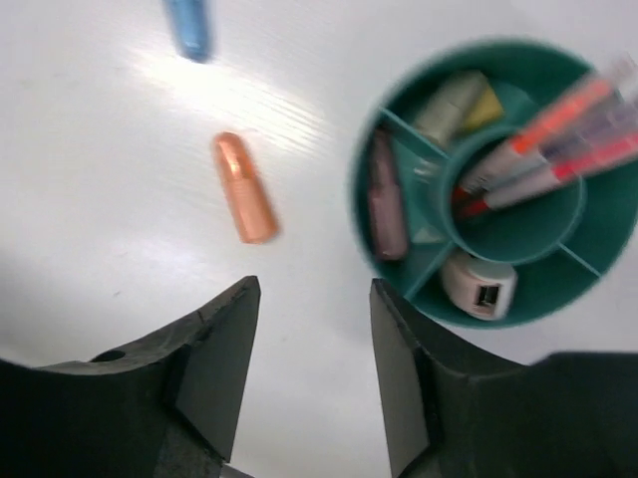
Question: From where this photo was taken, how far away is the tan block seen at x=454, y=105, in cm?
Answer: approx. 22.3 centimeters

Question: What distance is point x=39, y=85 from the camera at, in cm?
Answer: approx. 30.0 centimeters

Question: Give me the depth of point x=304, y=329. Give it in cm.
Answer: approx. 32.2 centimeters

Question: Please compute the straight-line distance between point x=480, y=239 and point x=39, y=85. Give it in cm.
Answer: approx. 34.2 centimeters

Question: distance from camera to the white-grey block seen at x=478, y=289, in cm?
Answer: approx. 21.6 centimeters

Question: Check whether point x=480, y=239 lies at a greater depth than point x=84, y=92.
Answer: no

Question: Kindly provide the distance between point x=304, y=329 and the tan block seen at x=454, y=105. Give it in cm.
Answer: approx. 20.3 centimeters

